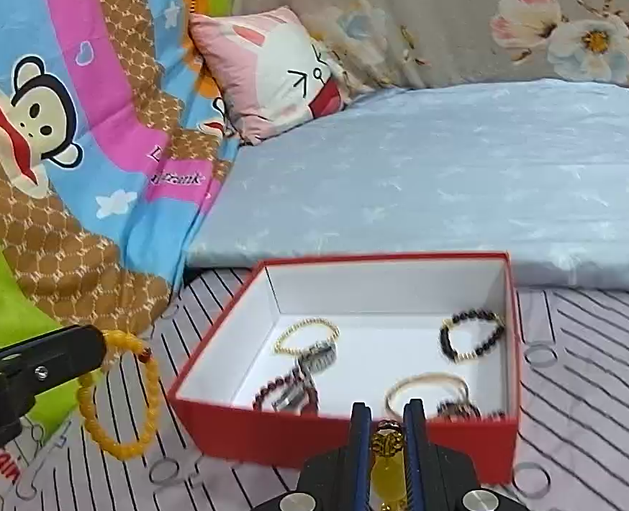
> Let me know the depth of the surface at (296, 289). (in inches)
roughly 17.0 in
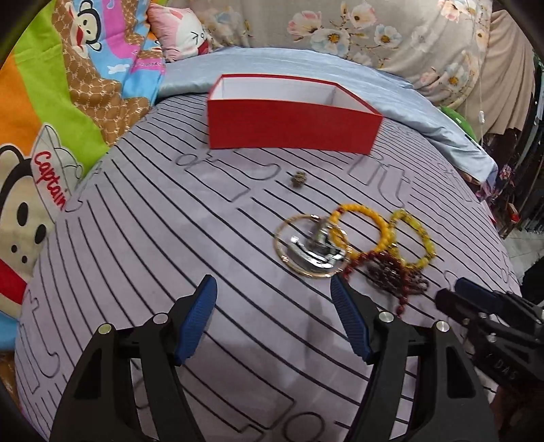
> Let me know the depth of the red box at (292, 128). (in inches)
roughly 9.2 in
